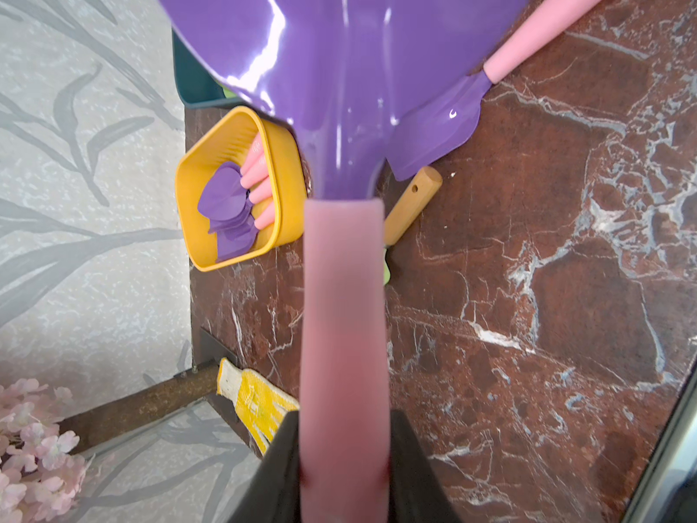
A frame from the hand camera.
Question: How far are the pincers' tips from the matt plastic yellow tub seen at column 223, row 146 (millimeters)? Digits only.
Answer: 419

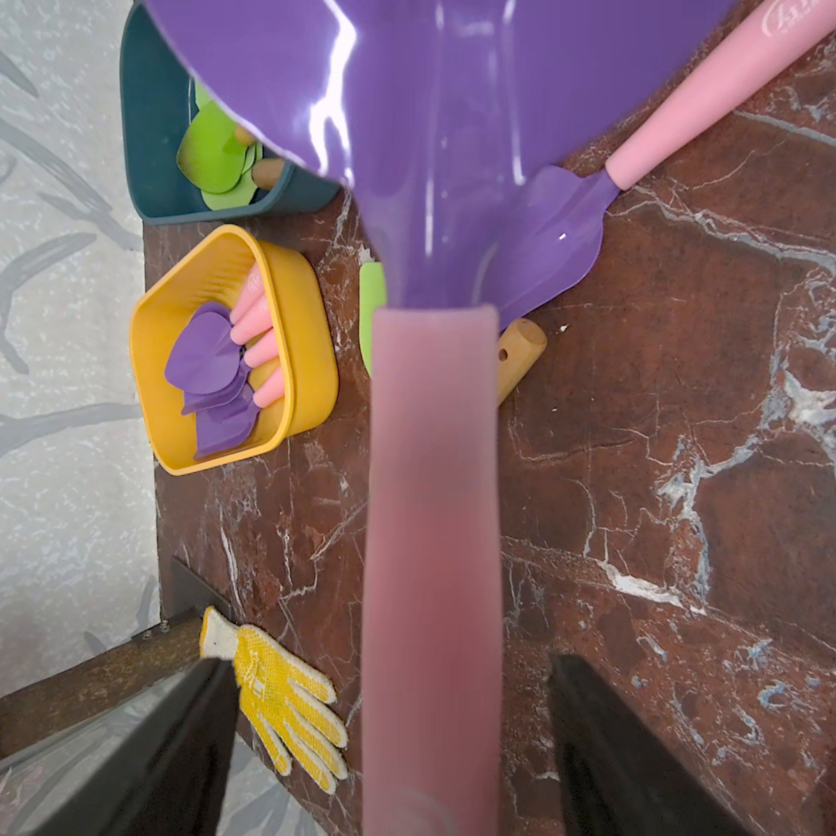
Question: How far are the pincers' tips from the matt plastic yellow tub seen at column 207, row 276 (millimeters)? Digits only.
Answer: 402

